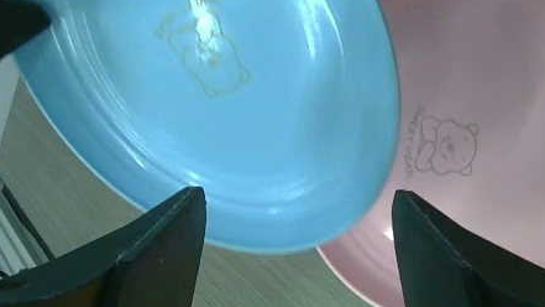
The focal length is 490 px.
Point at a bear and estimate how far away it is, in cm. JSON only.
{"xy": [447, 144], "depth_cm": 28.0}
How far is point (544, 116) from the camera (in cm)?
24.8
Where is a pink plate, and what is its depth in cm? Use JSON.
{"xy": [524, 131], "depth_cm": 25.4}
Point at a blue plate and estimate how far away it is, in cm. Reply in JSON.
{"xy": [214, 55], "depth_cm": 21.1}
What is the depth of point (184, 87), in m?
0.23
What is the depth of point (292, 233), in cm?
21.8
